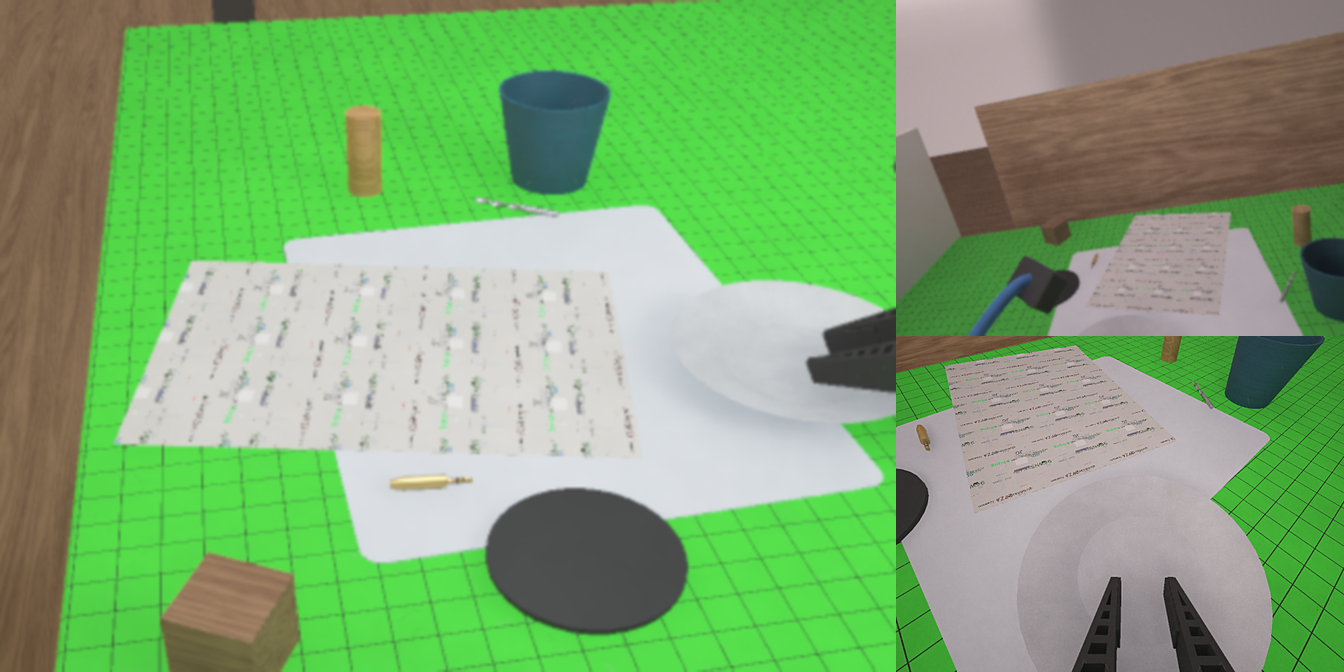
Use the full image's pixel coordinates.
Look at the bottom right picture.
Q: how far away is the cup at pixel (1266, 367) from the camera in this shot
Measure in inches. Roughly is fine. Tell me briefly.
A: Around 10 inches.
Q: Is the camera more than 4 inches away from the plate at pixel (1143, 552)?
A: Yes
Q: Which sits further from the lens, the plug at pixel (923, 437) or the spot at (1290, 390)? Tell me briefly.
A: The spot at (1290, 390) is farther.
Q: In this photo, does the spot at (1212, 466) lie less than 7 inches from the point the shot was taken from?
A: No
